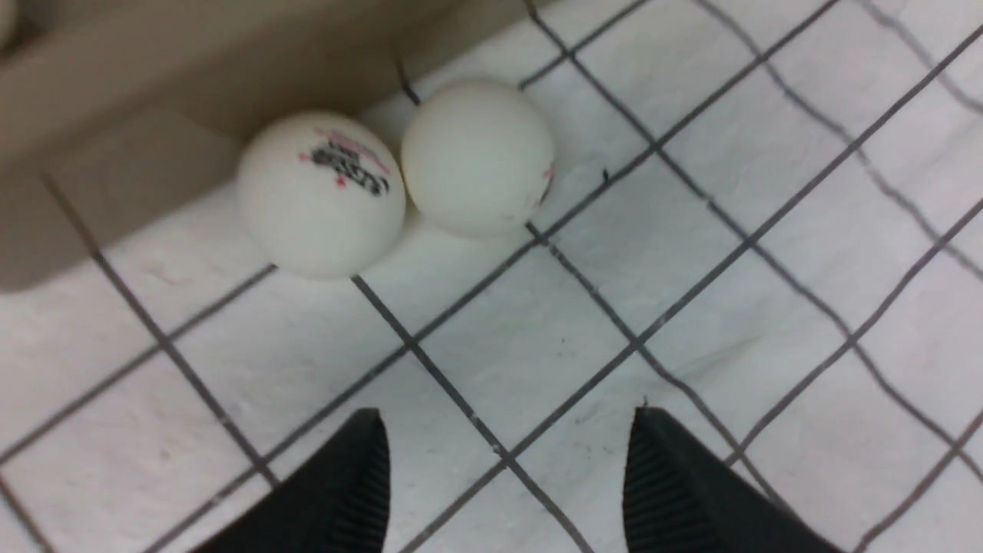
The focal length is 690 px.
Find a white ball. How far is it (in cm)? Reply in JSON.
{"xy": [322, 197], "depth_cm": 15.3}
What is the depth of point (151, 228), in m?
0.183
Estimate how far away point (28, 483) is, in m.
0.164
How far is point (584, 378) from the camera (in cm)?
18.7
